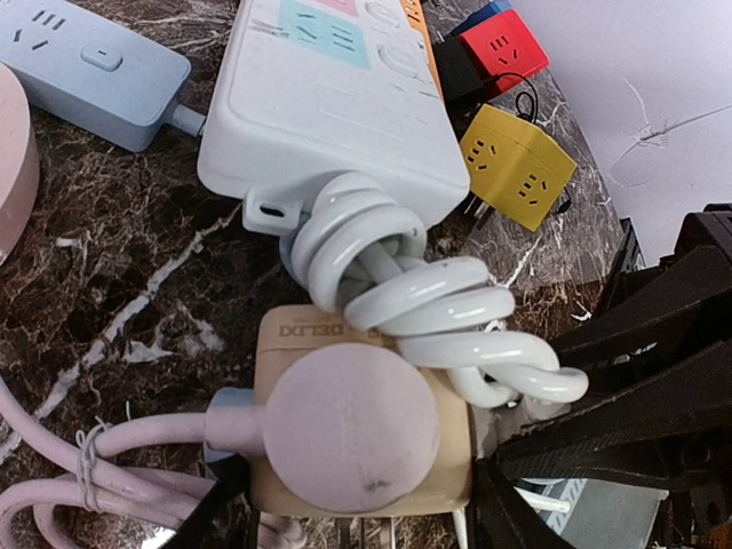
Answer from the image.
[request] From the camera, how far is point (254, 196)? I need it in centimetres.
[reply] 9.8 cm.
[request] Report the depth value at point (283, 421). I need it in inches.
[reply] Estimated at 2.9 in.
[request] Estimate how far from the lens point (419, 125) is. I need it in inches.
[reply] The camera is 4.6 in from point (419, 125).
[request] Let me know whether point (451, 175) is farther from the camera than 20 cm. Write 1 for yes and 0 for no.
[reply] 0
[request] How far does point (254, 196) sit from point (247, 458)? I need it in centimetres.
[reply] 6.4 cm
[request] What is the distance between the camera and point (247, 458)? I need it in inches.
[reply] Point (247, 458) sits about 3.1 in away.
